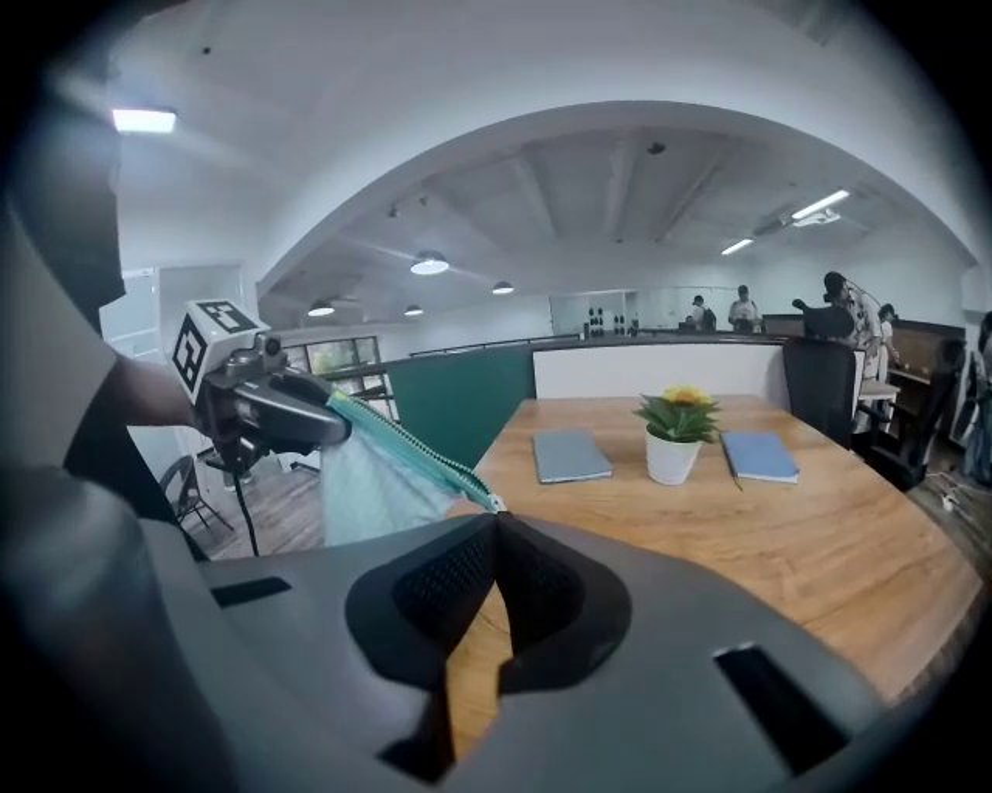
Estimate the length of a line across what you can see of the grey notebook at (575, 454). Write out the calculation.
True span ≈ 14.2 cm
Opposite edges: (536, 458), (598, 452)
Apparent span = √((598 - 536)² + (458 - 452)²) = 62 px
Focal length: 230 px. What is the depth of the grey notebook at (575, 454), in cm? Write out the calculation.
Depth = focal length × true span / apparent span = 230 × 14.2 / 62 = 52.7 cm
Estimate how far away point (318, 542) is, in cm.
114.3
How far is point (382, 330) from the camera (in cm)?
514.9
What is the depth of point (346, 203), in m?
1.171
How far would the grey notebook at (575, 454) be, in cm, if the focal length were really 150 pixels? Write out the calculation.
Depth = focal length × true span / apparent span = 150 × 14.2 / 62 = 34.4 cm
